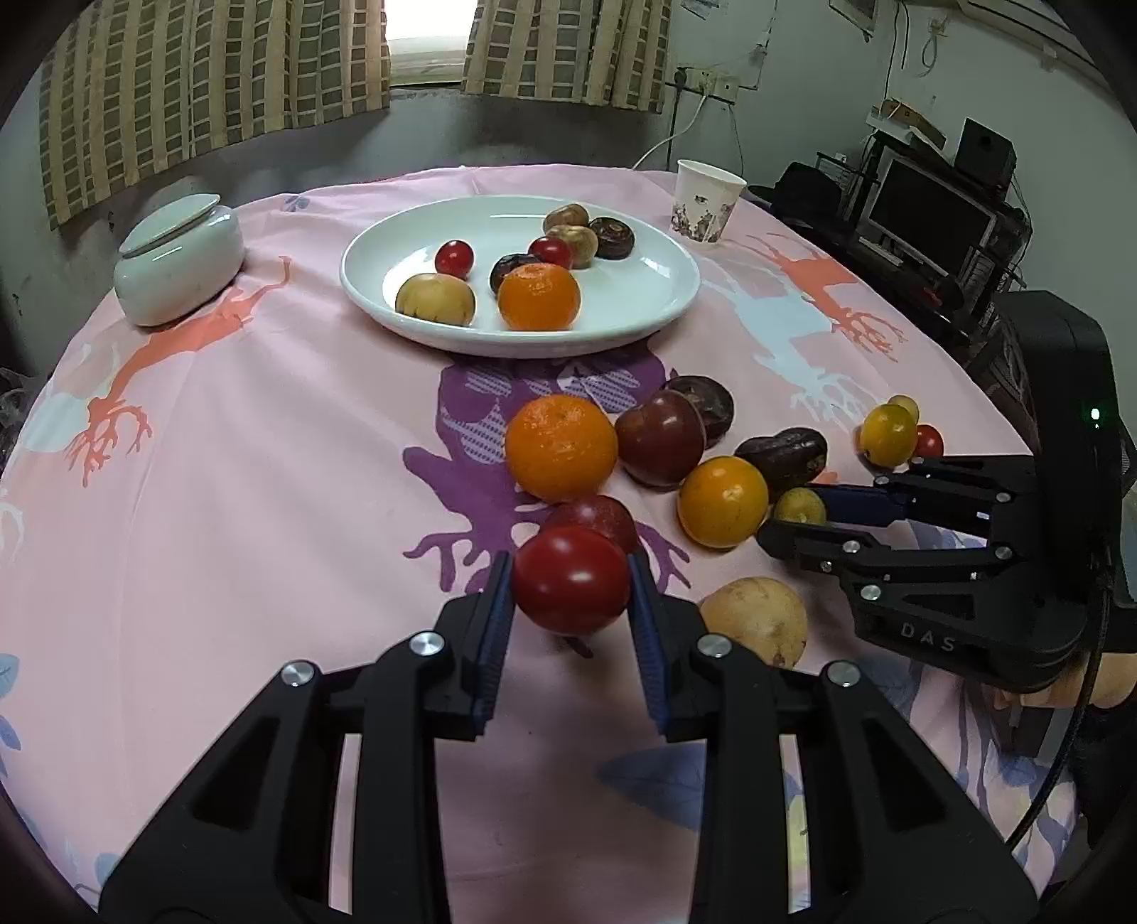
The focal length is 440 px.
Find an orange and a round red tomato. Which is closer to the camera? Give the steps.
Orange: pixel (558, 441), depth: about 16.2 cm
Round red tomato: pixel (546, 248), depth: about 28.4 cm
Compare the depths: 16.2 < 28.4
Closer to the camera: orange
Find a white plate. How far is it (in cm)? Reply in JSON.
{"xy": [633, 296], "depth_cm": 30.3}
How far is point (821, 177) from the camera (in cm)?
90.5
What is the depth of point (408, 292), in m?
0.210
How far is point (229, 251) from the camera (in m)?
0.264
